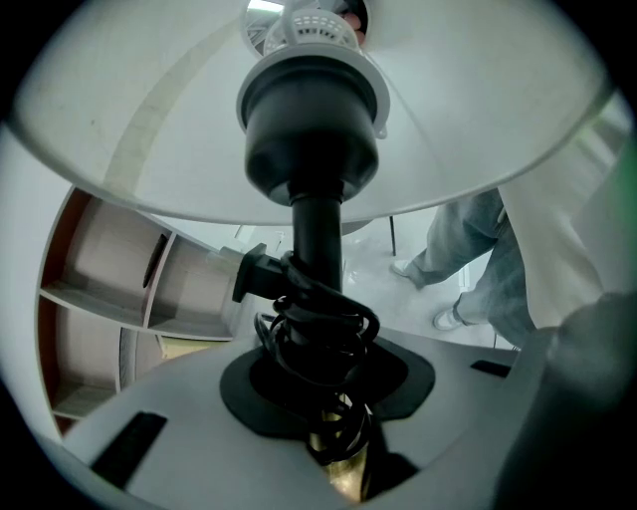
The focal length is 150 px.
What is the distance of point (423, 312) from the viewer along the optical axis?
79.8 cm

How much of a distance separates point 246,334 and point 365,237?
1.03m

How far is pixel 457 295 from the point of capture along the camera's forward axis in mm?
748

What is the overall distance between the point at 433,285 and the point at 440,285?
0.05m

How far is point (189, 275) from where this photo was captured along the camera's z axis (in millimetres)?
426

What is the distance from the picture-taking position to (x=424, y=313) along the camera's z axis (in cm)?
79.3

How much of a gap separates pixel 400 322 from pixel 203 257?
107.6 centimetres

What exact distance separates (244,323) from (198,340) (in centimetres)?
15.4

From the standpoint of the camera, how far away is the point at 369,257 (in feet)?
3.56

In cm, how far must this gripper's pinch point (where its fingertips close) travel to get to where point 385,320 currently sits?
93.6

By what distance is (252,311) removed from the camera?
45.3 cm

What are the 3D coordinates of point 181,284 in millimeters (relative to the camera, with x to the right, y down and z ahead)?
(-475, 104, 403)

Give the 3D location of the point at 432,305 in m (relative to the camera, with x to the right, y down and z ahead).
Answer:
(0.707, 0.324, 0.793)

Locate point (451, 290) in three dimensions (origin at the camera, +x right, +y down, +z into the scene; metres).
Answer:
(0.845, 0.235, 0.775)

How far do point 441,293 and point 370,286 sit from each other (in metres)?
0.47

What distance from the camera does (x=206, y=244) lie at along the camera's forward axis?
1.279 ft

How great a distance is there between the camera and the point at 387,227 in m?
1.13

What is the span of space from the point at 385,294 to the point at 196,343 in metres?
1.00

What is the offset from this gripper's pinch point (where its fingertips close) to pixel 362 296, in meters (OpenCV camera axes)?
(0.283, 0.236, 0.877)

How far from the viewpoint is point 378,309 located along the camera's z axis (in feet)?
3.00
